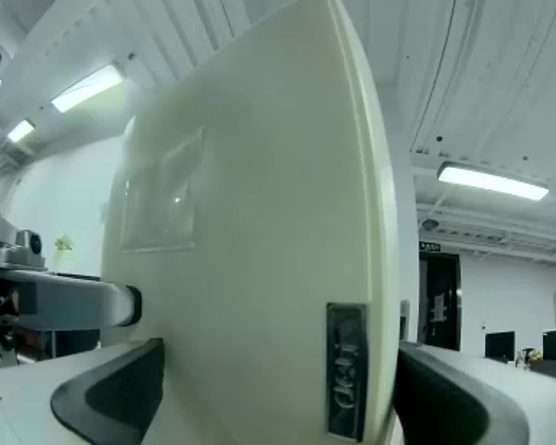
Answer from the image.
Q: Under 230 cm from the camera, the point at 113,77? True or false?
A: True.
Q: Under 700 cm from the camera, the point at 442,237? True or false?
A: True.
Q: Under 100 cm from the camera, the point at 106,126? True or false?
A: False.
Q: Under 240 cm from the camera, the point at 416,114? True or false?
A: True.
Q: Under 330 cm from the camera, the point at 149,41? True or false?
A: True.
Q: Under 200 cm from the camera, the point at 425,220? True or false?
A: False.
